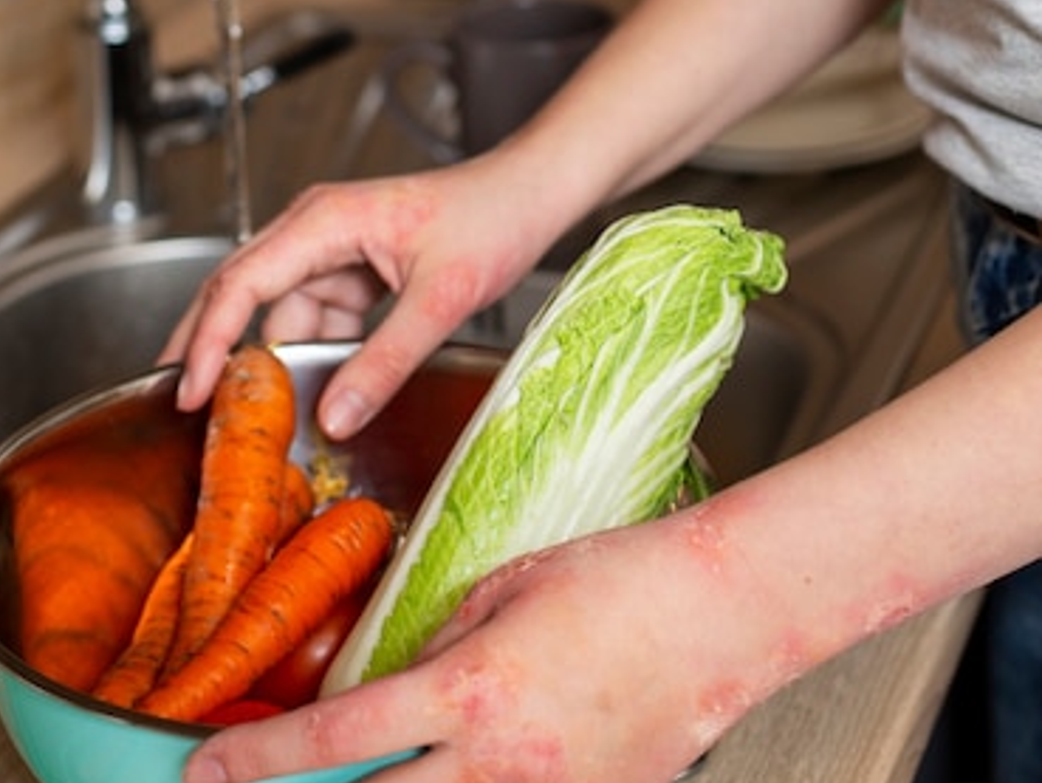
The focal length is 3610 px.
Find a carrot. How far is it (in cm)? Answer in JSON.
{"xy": [235, 493], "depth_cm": 140.7}
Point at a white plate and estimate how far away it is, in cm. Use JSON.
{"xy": [828, 117], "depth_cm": 189.5}
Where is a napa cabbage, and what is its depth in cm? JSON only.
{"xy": [577, 416], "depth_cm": 132.3}
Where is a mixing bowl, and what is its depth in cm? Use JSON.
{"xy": [136, 744], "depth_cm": 125.7}
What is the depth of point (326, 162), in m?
1.95
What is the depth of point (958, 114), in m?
1.45
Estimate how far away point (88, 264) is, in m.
1.84
